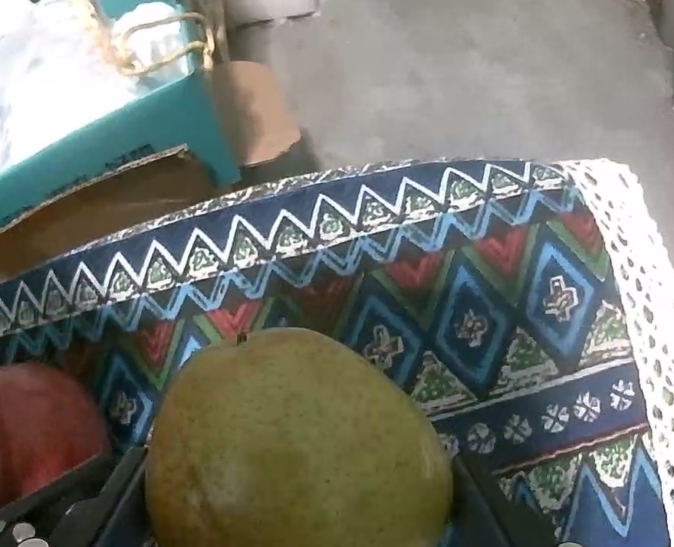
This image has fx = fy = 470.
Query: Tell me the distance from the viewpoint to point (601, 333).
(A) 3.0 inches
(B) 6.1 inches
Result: B
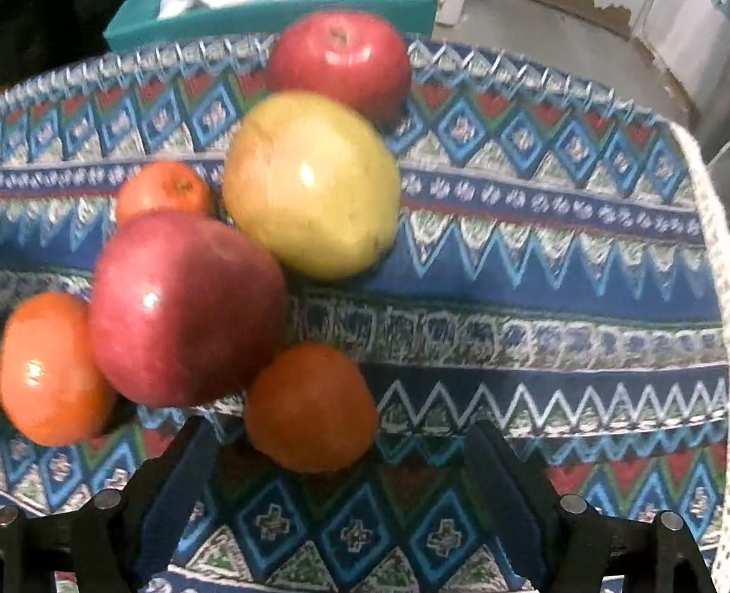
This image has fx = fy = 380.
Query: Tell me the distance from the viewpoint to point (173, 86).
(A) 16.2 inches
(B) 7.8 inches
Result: B
